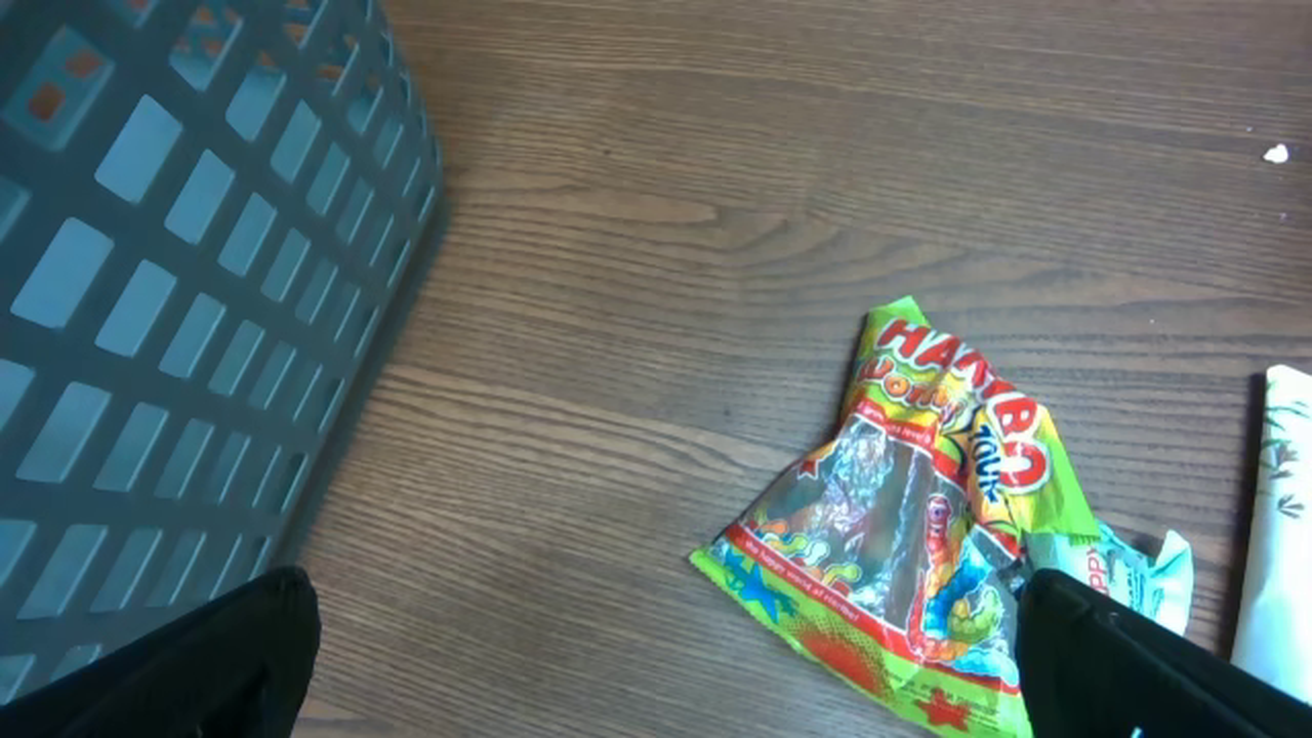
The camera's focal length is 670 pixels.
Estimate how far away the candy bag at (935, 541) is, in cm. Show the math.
Real span: about 13.5 cm
Opposite edges: (838, 673), (1037, 404)
Span in pixels = sqrt((1037 - 838)^2 + (673 - 404)^2) = 335 px
Depth = focal length * real span / span in pixels = 670 * 13.5 / 335 = 27.0 cm
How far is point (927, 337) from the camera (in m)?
0.300
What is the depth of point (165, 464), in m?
0.209
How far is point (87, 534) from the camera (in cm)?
18.8
